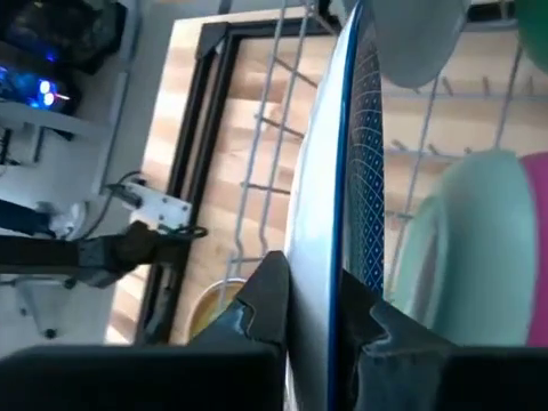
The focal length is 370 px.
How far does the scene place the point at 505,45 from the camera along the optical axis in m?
0.38

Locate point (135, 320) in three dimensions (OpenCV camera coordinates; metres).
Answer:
(-0.260, 0.215, 0.687)

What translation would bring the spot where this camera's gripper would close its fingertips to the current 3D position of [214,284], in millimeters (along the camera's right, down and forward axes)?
(-93, 96, 423)

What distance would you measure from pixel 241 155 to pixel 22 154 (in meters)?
2.81

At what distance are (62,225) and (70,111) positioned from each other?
74.2 cm

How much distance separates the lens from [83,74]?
7.649 ft

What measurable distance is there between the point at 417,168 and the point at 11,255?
1.599ft

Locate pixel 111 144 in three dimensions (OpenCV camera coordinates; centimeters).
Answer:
(-92.2, -34.6, 207.2)

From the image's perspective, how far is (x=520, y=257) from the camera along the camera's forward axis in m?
0.19

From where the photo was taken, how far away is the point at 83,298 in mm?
2013

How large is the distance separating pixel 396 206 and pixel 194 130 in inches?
14.38

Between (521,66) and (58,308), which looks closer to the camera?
(521,66)

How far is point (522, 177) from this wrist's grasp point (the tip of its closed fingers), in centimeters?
16.3

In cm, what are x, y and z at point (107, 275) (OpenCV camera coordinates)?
(-23.2, 9.8, 51.0)

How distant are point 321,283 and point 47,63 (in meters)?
2.70

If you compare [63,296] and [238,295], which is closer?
[238,295]

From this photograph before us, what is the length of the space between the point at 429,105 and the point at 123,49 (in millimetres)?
2123

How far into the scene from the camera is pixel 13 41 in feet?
6.67

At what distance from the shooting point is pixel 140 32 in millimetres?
2082

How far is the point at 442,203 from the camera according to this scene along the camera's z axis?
0.836ft

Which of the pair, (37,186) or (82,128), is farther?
(37,186)

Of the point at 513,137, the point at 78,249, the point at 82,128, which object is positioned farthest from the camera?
the point at 82,128

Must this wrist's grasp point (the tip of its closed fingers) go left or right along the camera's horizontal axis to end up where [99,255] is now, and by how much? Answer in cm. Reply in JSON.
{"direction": "left", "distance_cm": 24.8}

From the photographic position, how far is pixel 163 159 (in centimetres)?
68.1

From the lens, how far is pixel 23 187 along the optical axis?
8.631 feet

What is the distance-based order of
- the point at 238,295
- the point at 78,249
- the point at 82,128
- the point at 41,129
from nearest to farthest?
the point at 238,295 → the point at 78,249 → the point at 82,128 → the point at 41,129

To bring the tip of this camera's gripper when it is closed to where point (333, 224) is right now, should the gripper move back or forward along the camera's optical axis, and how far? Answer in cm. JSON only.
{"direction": "back", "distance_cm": 2.3}
